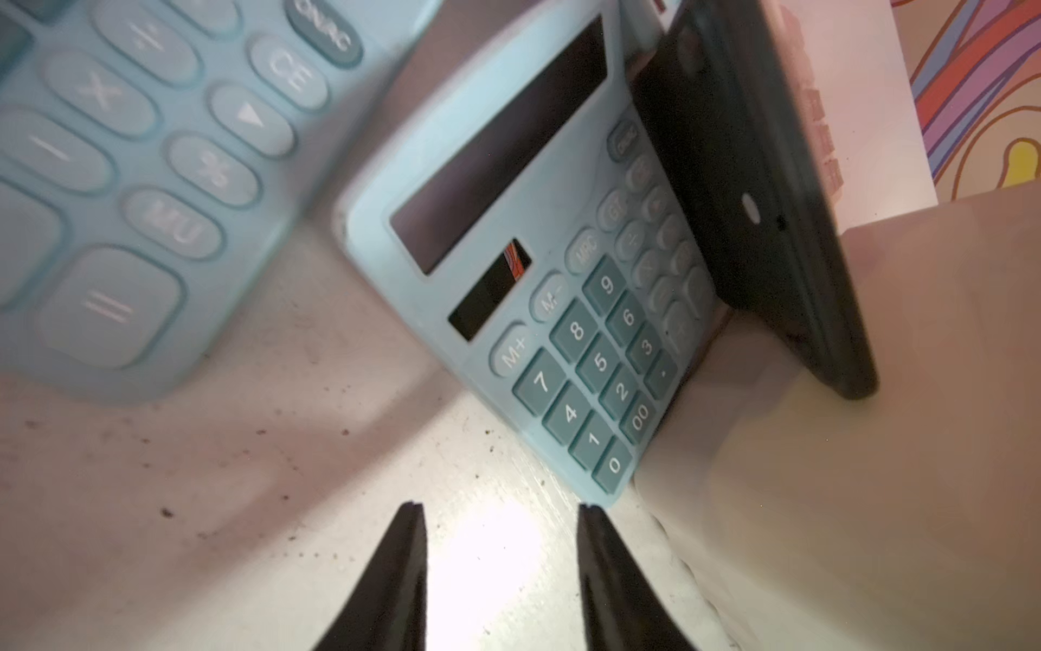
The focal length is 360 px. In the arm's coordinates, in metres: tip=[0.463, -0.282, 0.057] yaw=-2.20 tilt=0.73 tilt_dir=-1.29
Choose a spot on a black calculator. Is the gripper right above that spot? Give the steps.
Black calculator: at (749, 197)
Where the gripper would land: (468, 479)
Offset right in the image ≈ 0.061 m
Offset up in the image ≈ 0.084 m
Image right, in the arm's axes = (cos(yaw), sin(yaw)) = (cos(-2.20), sin(-2.20)) = (-0.589, -0.808)
Image up, in the arm's axes = (-sin(yaw), cos(yaw)) = (0.808, -0.589)
Move = offset right × image right + offset up × image up = 0.061 × (-0.589, -0.808) + 0.084 × (0.808, -0.589) = (0.032, -0.099) m
Target = tip + move = (0.463, -0.282) + (0.032, -0.099) = (0.495, -0.381) m
Length of the move = √(0.032² + (-0.099)²) = 0.104 m
Lined up (within 0.02 m)? 0.104 ≥ 0.02, so no
